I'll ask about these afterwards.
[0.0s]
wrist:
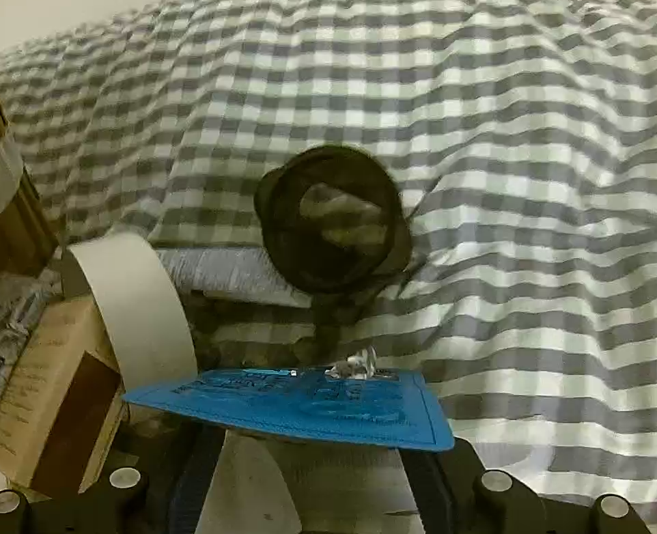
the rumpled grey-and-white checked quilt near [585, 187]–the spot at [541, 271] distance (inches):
2
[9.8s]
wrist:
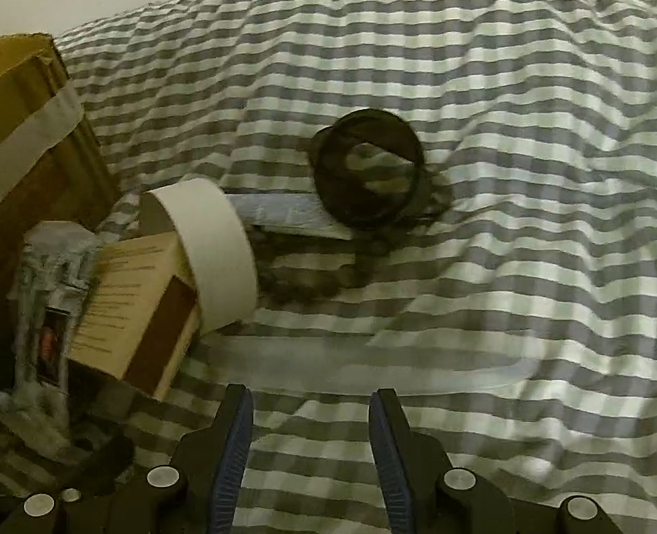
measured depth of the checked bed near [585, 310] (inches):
6
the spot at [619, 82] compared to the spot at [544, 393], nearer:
spot at [544, 393]
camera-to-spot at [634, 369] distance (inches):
5
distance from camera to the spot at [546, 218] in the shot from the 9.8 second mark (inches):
8
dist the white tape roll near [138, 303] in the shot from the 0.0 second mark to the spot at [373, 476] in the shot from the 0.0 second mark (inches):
4
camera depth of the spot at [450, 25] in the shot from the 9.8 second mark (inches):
9
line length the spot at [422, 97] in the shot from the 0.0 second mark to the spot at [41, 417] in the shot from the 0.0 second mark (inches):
9
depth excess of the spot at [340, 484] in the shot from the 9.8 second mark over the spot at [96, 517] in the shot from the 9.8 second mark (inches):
4
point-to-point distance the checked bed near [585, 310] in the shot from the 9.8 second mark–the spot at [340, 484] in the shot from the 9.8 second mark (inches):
5
